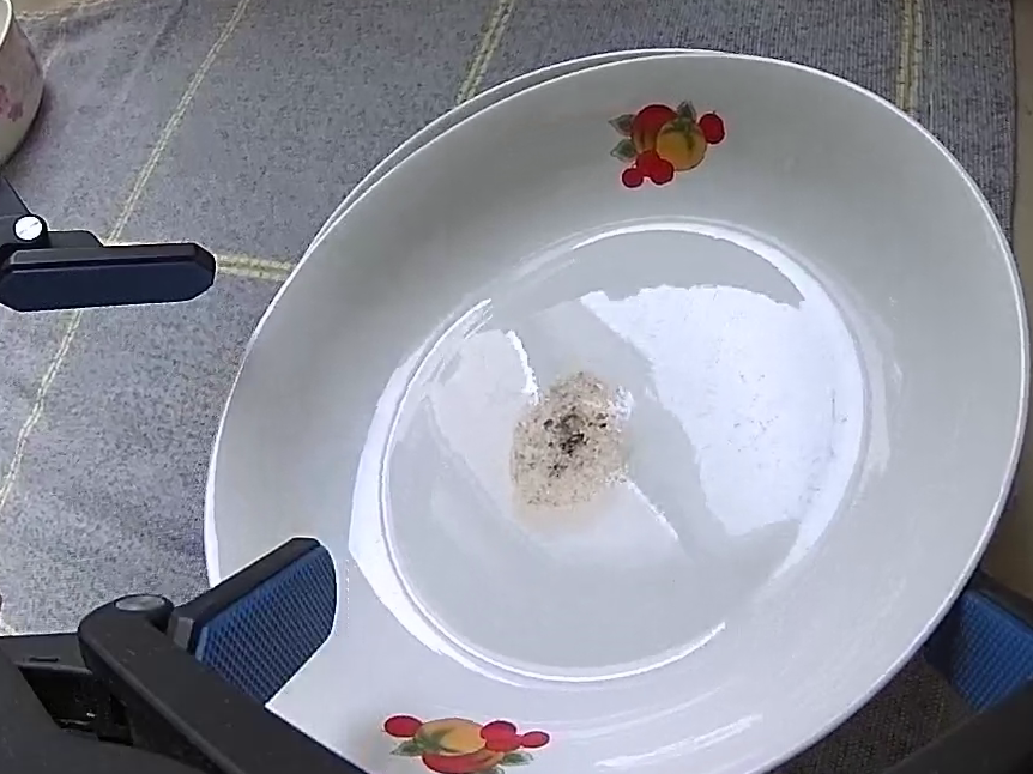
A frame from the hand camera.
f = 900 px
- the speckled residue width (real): 2.6 centimetres
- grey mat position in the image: (536, 5)
